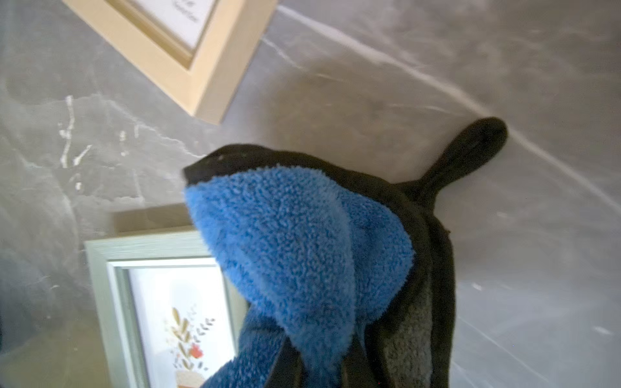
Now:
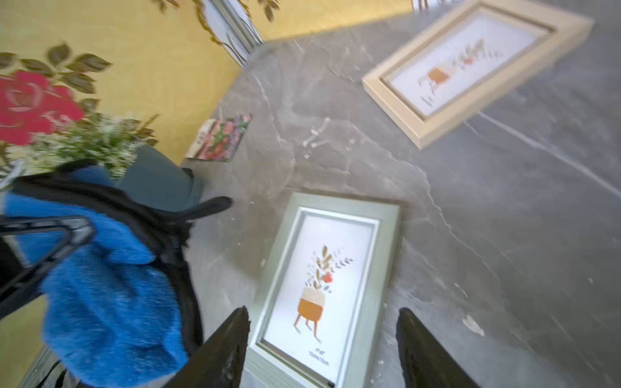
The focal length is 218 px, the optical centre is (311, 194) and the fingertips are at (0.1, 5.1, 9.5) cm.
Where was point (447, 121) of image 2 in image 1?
[224, 56]
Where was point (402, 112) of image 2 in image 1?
[146, 59]
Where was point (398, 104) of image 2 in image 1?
[138, 40]
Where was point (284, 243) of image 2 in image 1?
[116, 323]
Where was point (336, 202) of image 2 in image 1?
[153, 246]
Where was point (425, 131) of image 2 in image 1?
[196, 94]
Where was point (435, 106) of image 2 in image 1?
[200, 18]
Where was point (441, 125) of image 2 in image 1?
[217, 69]
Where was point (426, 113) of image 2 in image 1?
[191, 41]
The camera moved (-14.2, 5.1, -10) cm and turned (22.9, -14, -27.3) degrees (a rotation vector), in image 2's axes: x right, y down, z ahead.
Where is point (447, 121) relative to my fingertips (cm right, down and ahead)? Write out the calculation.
Same point in image 1: (224, 56)
Lens distortion: small
With the camera's turn undone = (224, 56) rotated by (-22.9, 14, 27.3) degrees = (329, 150)
Parallax in x = 329 - 447 = -118 px
Pixels from centre = 329 - 311 = 18 px
Depth = (focal length * move right - pixels from centre * move ahead) / parallax = (218 * (-14.2) - 18 * (-10)) / (-118) = (-3095.6 - (-180)) / (-118) = -2915.6 / (-118) = 24.7 cm
Right of the camera ≈ 15.4 cm
Down from the camera ≈ -7.7 cm
From the fingertips = (right, down, depth) - fingertips = (15.4, -7.7, 24.7) - (0.1, 5.1, 9.5) = (15.3, -12.8, 15.2) cm
Would closing now pinch that exact spot? no
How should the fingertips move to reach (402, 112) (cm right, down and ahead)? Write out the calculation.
Same point in image 1: (146, 59)
Lens distortion: small
With the camera's turn undone = (146, 59) rotated by (-22.9, 14, 27.3) degrees = (276, 132)
Parallax in x = 276 - 402 = -126 px
Pixels from centre = 276 - 311 = -35 px
Depth = (focal length * move right - pixels from centre * move ahead) / parallax = (218 * (-14.2) - (-35) * (-10)) / (-126) = (-3095.6 - 350) / (-126) = -3445.6 / (-126) = 27.3 cm
Right of the camera ≈ 11.4 cm
Down from the camera ≈ -9.7 cm
From the fingertips = (right, down, depth) - fingertips = (11.4, -9.7, 27.3) - (0.1, 5.1, 9.5) = (11.3, -14.8, 17.8) cm
Would closing now pinch that exact spot? no
